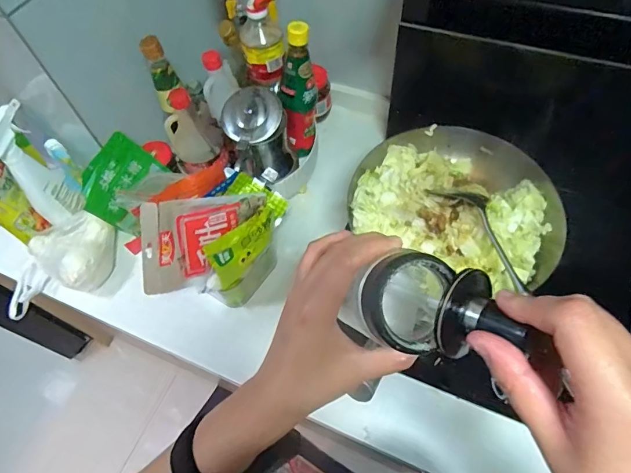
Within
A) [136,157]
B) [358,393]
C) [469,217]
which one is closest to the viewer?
[358,393]

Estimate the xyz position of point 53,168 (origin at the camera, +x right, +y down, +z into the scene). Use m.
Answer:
(-0.483, -0.125, 0.765)

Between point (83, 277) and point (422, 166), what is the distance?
61.2 centimetres

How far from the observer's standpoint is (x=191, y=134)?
693 millimetres

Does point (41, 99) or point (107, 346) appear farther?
point (107, 346)

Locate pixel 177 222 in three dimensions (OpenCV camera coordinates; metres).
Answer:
(-0.197, -0.020, 0.596)

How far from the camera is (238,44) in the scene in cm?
72.2

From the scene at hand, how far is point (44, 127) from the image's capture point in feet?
2.453

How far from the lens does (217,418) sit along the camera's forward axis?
11.67 inches

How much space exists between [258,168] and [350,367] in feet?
1.647

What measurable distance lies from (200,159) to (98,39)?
25.0 cm

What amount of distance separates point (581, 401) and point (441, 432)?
1.700 feet

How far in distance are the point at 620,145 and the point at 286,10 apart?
639 millimetres

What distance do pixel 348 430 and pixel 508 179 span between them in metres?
0.471

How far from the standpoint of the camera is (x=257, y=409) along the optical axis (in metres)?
0.276

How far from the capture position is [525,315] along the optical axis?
189mm

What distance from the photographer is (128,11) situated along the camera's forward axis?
708 mm

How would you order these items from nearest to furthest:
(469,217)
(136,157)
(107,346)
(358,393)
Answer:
(358,393) < (469,217) < (136,157) < (107,346)

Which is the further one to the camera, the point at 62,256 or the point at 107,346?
the point at 107,346

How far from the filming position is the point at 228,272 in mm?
618

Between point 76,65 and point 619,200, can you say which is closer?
point 76,65

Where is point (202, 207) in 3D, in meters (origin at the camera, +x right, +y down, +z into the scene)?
(-0.165, -0.042, 0.609)

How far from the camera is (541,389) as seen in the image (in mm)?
188
